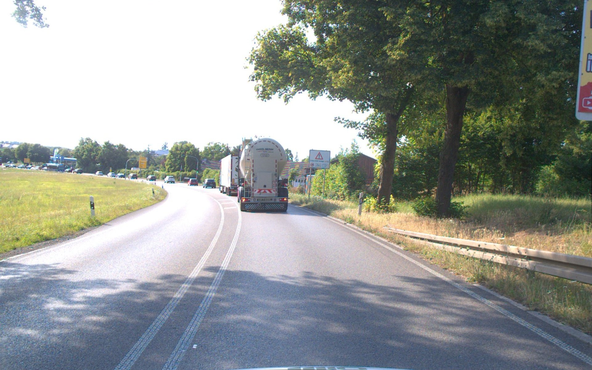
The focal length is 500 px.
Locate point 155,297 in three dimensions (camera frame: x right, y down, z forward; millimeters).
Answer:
(-1948, 1474, 6655)

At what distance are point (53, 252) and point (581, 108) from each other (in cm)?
1216

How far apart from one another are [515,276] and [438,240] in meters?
3.87

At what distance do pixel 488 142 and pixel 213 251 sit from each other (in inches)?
928

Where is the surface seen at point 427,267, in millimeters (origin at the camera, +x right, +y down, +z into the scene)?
(2374, 1528, 9362)

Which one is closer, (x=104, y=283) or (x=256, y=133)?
(x=104, y=283)

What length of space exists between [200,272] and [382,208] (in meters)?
13.5

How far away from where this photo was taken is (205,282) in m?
7.63

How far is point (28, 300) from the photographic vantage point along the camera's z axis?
644cm

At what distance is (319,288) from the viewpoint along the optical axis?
726 cm

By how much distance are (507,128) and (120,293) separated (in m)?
17.2

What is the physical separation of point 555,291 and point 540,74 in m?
6.74

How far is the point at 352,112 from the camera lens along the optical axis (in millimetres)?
24376

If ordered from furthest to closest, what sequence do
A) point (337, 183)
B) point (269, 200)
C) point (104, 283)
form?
1. point (337, 183)
2. point (269, 200)
3. point (104, 283)

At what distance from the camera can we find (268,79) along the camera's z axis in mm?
20292

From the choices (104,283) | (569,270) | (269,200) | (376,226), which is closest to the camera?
(569,270)

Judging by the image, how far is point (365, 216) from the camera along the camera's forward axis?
1880cm

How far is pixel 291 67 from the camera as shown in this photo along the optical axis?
18071mm

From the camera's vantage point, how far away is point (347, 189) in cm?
3569

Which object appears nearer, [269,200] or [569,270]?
[569,270]

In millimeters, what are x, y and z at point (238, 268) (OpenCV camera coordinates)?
(-1114, 1471, 8865)

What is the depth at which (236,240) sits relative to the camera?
1335 cm
